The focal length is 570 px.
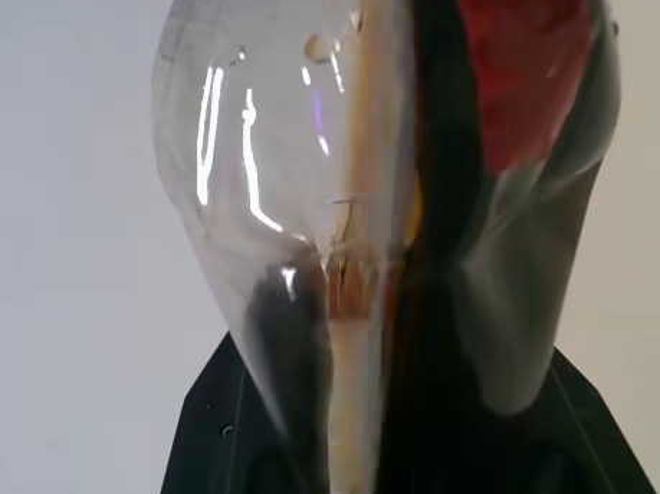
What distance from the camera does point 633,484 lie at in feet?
0.210

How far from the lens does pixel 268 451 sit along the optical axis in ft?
0.213

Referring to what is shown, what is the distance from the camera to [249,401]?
0.070m

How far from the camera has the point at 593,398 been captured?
0.075m

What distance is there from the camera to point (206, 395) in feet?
0.238

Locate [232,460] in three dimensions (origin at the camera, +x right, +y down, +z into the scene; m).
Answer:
(-0.011, 0.024, 0.064)

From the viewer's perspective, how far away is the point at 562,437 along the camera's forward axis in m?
0.070

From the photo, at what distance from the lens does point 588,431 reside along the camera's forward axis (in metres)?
0.070

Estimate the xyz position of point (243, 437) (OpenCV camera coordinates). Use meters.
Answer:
(-0.010, 0.022, 0.066)

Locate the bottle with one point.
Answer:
[294, 158]

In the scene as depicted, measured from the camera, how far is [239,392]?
0.235 feet
